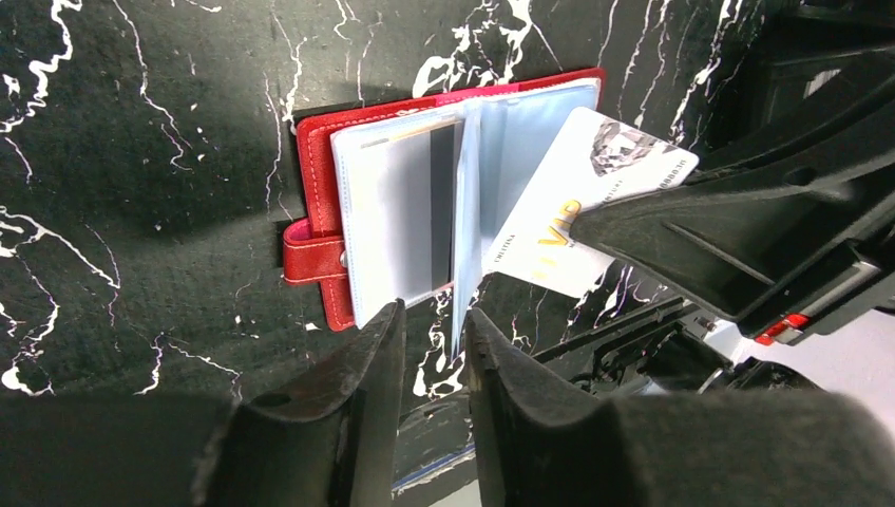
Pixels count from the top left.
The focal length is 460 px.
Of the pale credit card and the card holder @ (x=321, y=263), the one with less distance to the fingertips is the card holder.
